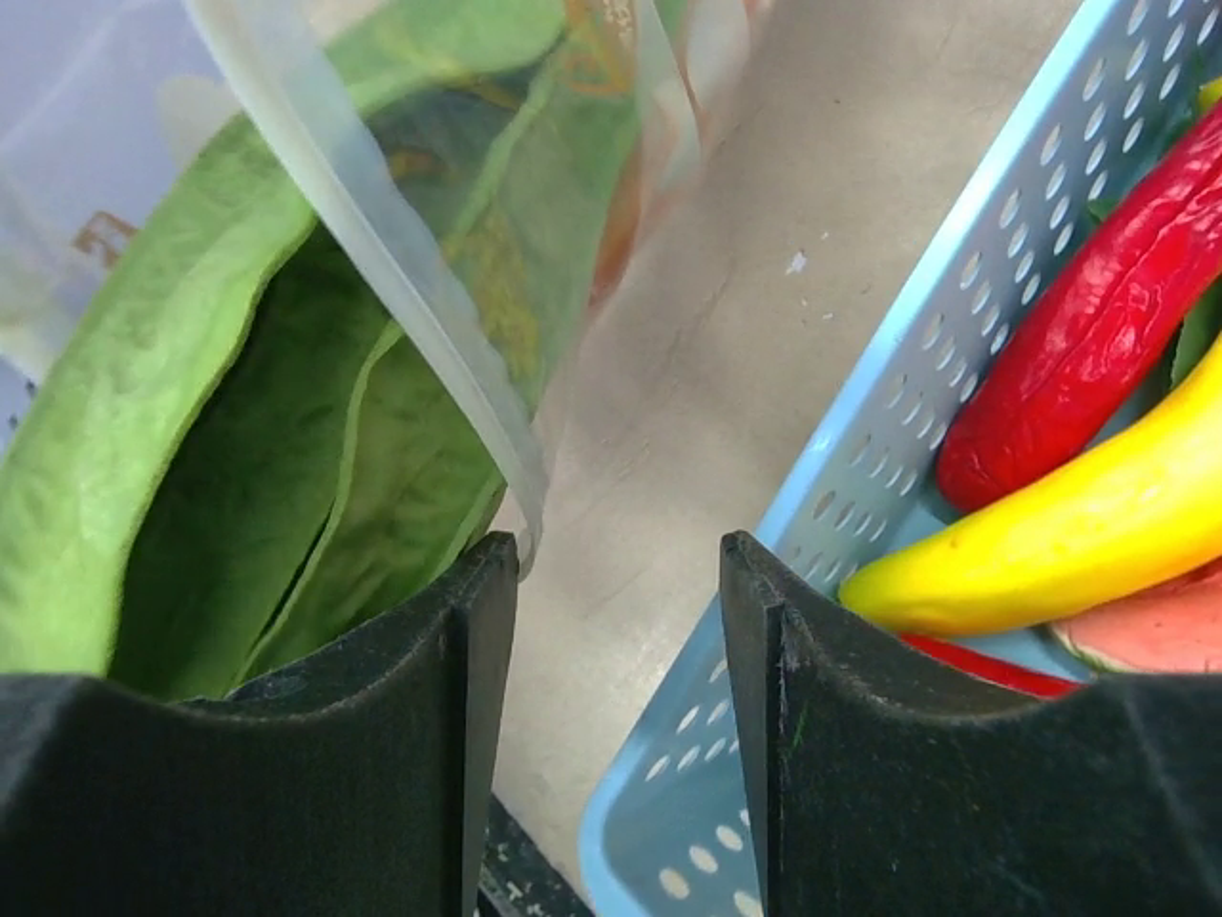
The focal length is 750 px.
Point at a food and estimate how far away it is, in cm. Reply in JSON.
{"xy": [1096, 333], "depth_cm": 17.2}
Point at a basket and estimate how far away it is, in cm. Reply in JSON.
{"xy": [663, 830], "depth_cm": 18.4}
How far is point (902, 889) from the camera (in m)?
0.061
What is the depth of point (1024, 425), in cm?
18.3
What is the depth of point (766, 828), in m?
0.102
